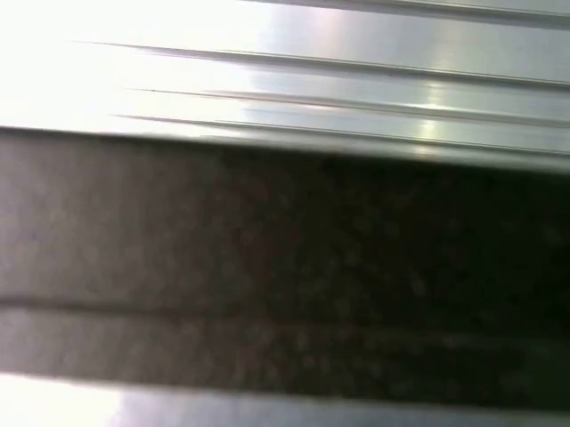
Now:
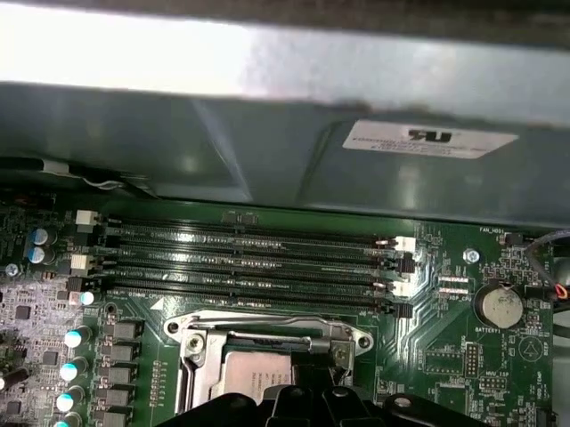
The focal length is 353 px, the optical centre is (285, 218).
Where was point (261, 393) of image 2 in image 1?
out of view
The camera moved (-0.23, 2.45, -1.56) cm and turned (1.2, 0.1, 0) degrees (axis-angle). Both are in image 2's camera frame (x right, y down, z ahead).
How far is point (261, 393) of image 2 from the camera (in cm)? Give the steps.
In image 1: out of view, so can't triangulate
Estimated depth ≈ 16.1 cm
